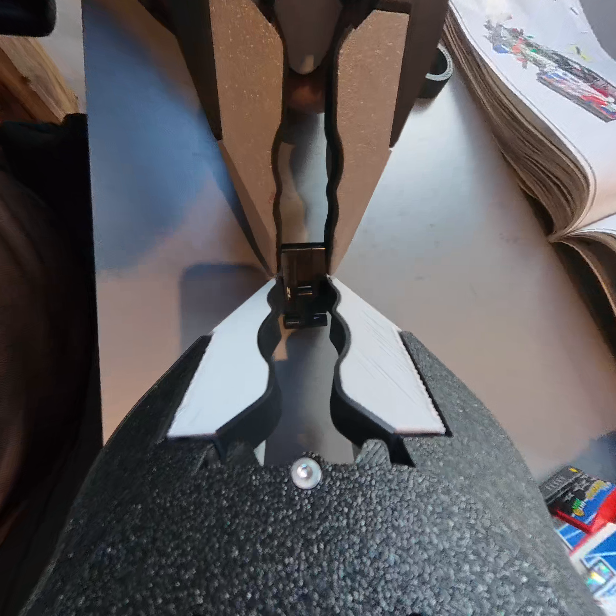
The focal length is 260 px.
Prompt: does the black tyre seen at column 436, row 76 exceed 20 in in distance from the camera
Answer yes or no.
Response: no

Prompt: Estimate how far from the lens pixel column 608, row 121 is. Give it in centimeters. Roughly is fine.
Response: 20

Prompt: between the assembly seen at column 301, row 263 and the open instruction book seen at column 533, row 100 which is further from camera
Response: open instruction book

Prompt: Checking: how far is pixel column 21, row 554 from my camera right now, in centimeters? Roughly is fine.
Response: 17

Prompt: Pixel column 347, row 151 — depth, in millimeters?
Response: 108

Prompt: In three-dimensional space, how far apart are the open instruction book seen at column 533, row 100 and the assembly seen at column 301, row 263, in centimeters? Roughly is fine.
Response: 23

